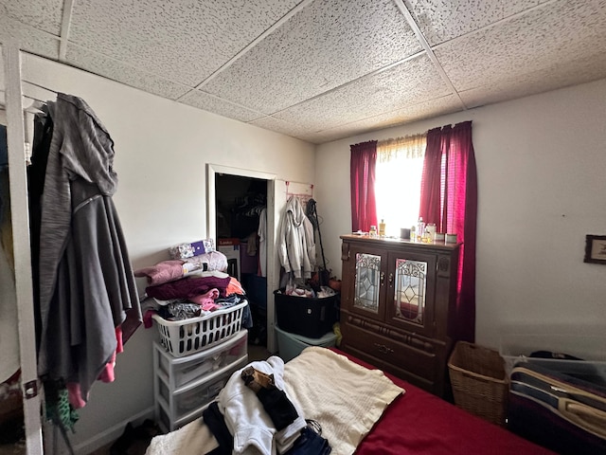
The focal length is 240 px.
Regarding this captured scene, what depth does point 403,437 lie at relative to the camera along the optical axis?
39.2 inches

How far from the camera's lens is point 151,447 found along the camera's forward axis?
36.5 inches

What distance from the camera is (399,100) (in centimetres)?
173

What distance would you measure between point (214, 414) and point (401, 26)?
1.87 metres

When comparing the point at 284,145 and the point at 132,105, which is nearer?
the point at 132,105

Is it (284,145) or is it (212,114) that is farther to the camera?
(284,145)

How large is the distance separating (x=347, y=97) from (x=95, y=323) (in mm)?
1832

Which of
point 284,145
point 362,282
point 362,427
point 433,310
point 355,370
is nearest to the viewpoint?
point 362,427

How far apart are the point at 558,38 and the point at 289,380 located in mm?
2105

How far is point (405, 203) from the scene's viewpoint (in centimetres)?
224

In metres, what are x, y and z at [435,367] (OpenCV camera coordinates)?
(0.93, 0.99, 1.67)

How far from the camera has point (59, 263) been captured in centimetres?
73

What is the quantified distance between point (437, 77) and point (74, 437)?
3094mm

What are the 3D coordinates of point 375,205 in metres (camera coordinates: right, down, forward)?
(0.73, -0.23, 2.40)

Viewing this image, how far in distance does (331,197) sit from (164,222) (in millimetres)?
1761

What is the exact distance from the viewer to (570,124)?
1.51 metres

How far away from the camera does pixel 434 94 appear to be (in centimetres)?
164

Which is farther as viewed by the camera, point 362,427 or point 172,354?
point 172,354

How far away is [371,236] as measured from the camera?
2.16 metres

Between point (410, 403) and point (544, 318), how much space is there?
4.02 feet

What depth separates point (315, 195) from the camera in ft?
9.77

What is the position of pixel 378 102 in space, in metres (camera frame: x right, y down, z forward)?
(0.57, -0.94, 1.78)

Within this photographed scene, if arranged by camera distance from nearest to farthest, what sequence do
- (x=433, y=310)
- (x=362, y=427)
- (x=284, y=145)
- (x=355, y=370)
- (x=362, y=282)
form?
(x=362, y=427) → (x=355, y=370) → (x=433, y=310) → (x=362, y=282) → (x=284, y=145)
